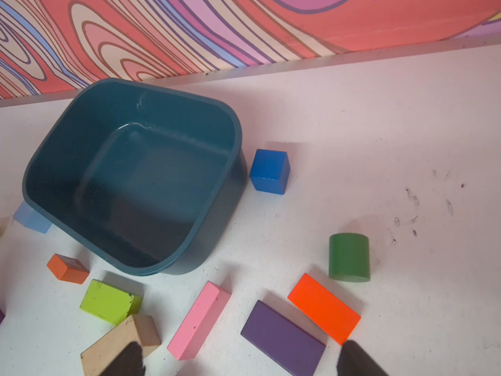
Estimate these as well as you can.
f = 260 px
Suppose the pink bar at (191, 335) and the pale blue block at (22, 214) were aligned directly in front of the lens, one behind the other. Which would be hidden, the pale blue block at (22, 214) or the pink bar at (191, 335)?
the pale blue block
Suppose a light puff of air blows the pale blue block at (22, 214) slightly toward the camera's left. Do the pale blue block at (22, 214) and the pink bar at (191, 335) end up further apart or closer together?
further apart
In a copy of this image mirrored left-to-right, is the orange bar at (326, 310) to the right or left of the pale blue block at (22, 214)?
left
The arm must reach the pink bar at (191, 335), starting from the purple bar at (277, 337); which direction across the image is that, left or right?
left
Reading the photo row by row from the top, which of the purple bar at (277, 337) or the pale blue block at (22, 214) would you reach first?
the pale blue block
Where should a robot be, right or left of the orange bar at (326, 310), to pull it away from the side edge of the picture it's nearest?
left
